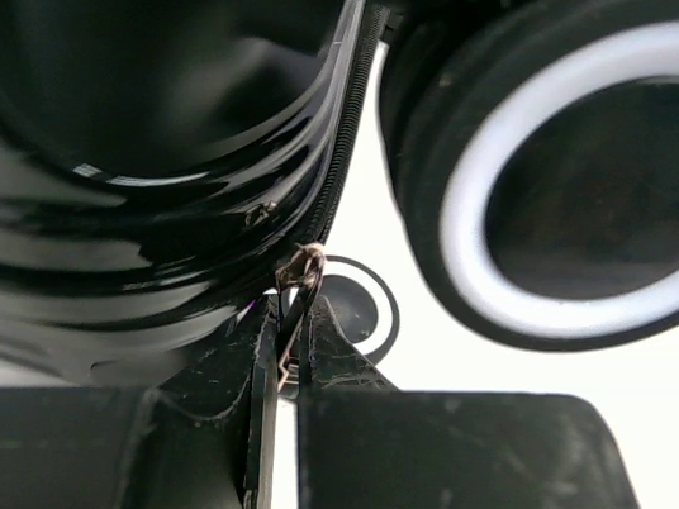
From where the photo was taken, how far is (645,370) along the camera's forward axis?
0.317 m

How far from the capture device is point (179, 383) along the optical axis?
0.082 meters

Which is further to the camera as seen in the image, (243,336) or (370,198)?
(370,198)

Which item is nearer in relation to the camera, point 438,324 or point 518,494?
point 518,494

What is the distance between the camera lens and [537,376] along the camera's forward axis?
28.7 centimetres

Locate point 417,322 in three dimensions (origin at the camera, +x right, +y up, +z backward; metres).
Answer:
(0.043, -0.037, -0.277)

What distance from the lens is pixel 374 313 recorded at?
271mm

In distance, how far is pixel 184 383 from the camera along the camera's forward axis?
82mm

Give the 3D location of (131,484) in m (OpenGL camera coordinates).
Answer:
(-0.016, -0.017, -0.036)

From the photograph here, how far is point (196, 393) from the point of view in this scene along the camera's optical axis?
3.00 inches

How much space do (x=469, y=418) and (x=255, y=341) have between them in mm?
75

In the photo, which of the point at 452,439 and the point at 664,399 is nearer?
the point at 452,439

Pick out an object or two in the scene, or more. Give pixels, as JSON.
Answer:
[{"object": "black zipper", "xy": [349, 119]}, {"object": "large wheel", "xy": [577, 181]}]

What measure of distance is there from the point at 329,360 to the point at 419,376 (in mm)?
178

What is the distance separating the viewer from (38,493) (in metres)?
0.030

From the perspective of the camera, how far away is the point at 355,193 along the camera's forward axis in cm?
30.7

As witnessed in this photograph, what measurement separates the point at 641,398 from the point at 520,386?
8.9 centimetres
